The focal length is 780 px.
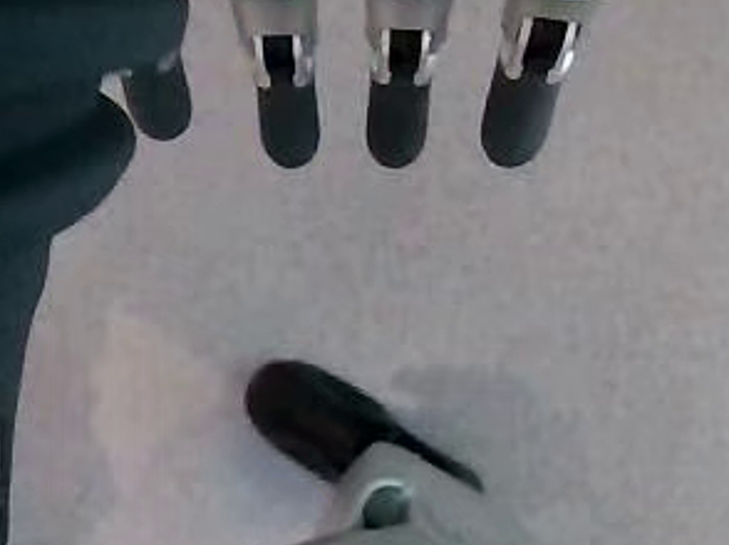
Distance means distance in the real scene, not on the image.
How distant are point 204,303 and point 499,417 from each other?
25.4 centimetres

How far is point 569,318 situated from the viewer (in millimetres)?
625

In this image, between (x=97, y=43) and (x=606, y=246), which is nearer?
(x=97, y=43)

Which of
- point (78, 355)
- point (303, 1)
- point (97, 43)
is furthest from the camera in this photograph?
point (78, 355)

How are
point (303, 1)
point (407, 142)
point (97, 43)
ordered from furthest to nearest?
point (407, 142) → point (303, 1) → point (97, 43)

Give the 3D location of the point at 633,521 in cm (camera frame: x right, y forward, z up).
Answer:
(20.3, 59.5, -18.9)

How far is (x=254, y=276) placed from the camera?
64.1 cm

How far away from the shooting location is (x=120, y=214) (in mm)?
649

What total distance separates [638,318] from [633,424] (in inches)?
3.25

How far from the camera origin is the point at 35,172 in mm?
72

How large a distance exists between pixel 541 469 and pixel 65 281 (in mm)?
410

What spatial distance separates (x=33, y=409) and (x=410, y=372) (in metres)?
0.308

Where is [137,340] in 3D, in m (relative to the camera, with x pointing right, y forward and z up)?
(-0.185, 0.628, -0.056)

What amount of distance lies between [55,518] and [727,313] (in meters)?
0.546

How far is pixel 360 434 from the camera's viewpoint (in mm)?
583

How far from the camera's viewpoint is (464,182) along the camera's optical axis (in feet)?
2.133

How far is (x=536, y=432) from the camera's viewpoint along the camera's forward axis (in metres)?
0.610

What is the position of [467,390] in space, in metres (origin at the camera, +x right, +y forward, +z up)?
(0.082, 0.619, -0.094)

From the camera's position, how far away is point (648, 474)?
1.973 ft

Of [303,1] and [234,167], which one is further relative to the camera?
[234,167]

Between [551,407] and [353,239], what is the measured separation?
20.6cm

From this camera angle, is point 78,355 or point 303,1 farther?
point 78,355

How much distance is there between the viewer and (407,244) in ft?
2.107
